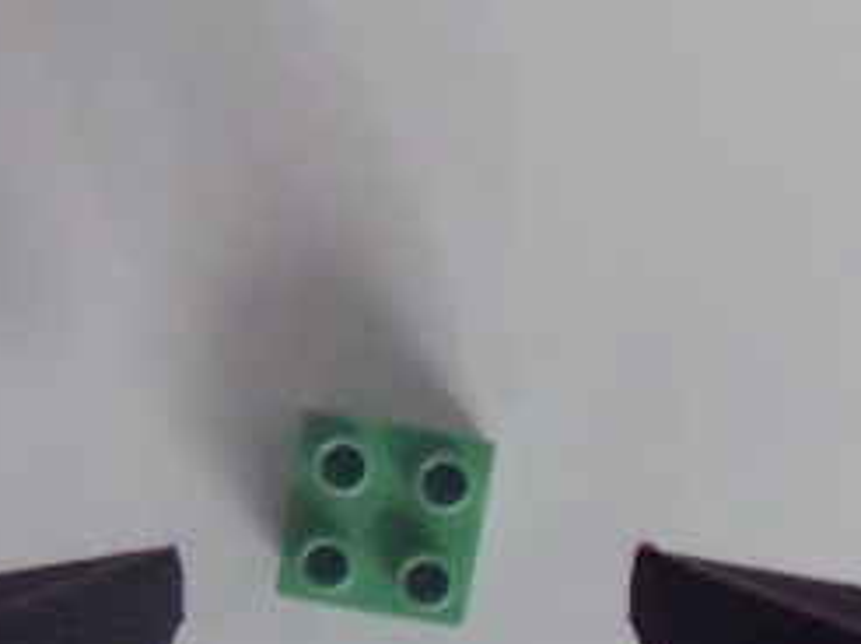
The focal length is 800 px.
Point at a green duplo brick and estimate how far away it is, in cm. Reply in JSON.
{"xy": [386, 516], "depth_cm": 12.4}
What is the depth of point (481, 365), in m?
0.146
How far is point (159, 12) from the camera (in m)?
0.151
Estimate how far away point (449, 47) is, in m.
0.151
